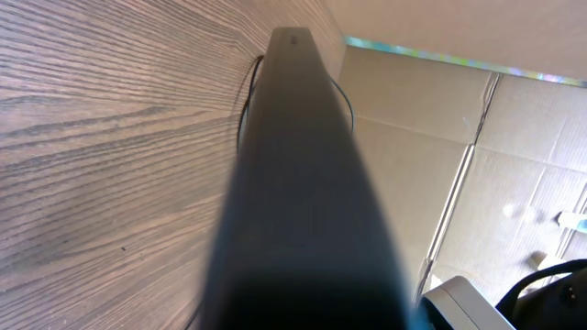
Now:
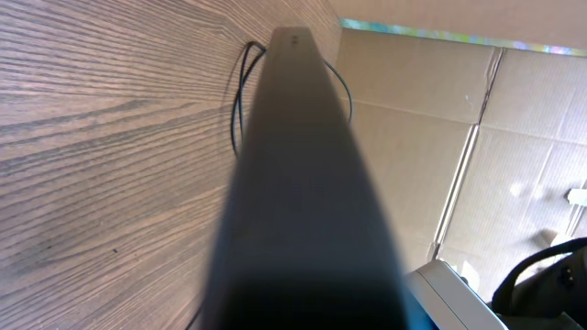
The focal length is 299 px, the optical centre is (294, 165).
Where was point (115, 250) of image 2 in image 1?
[123, 248]
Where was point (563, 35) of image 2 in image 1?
[556, 64]
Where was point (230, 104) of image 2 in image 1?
[238, 113]
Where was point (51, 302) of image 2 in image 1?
[63, 294]
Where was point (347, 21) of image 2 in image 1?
[351, 39]
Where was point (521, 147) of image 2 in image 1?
[514, 169]
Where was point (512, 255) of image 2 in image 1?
[503, 275]
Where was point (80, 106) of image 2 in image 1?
[105, 110]
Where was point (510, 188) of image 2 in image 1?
[503, 208]
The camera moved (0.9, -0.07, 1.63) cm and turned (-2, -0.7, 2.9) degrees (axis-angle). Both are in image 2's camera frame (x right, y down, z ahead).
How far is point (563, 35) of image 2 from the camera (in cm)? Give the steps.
In image 1: (556, 64)
Lens distortion: small
Corrected for the turn = (556, 64) rotated by (2, 0.7, -2.9) degrees = (560, 37)
Shift in x = 560 − 563 = -3 px, too small to triangulate
Depth ≈ 66.4 cm
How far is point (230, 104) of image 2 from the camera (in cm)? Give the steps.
In image 1: (238, 113)
Lens distortion: small
Corrected for the turn = (238, 113) rotated by (2, 0.7, -2.9) degrees = (239, 105)
Shift in x = 239 − 230 = 9 px, too small to triangulate
Depth ≈ 40.7 cm
